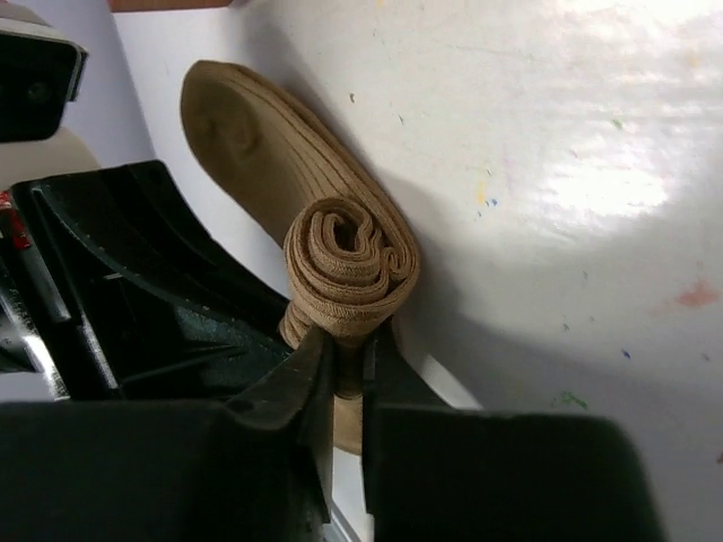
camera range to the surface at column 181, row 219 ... 7.1 in
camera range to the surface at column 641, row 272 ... 3.0 in
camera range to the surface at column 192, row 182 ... 16.0 in
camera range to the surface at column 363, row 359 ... 4.0 in
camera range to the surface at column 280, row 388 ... 3.3 in
